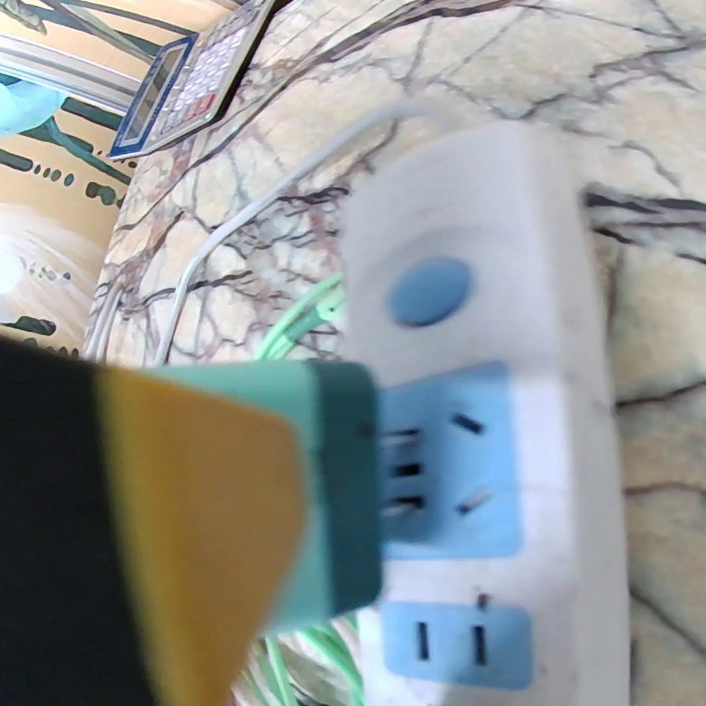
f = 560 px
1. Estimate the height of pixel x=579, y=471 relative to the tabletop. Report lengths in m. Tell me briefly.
Measured up from the tabletop, pixel x=579, y=471 is at 0.027 m.
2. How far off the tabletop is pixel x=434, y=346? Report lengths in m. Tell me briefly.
Measured up from the tabletop, pixel x=434, y=346 is at 0.038 m.
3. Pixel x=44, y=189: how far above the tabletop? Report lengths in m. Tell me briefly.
Relative to the tabletop, the height of pixel x=44, y=189 is 0.092 m.
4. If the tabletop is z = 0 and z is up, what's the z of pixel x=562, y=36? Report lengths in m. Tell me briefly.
Pixel x=562, y=36 is 0.000 m above the tabletop.
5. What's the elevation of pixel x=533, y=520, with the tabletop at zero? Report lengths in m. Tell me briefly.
Measured up from the tabletop, pixel x=533, y=520 is at 0.031 m.
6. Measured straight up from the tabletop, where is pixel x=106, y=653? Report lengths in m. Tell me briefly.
Measured up from the tabletop, pixel x=106, y=653 is at 0.102 m.
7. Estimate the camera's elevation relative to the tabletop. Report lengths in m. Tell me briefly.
The lens's height over the tabletop is 0.115 m.
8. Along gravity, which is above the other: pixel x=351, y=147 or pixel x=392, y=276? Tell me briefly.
Of pixel x=351, y=147 and pixel x=392, y=276, pixel x=392, y=276 is higher.
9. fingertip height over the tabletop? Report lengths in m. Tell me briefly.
The tool tip's height over the tabletop is 0.039 m.
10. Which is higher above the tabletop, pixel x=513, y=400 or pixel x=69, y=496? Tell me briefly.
Of pixel x=513, y=400 and pixel x=69, y=496, pixel x=69, y=496 is higher.
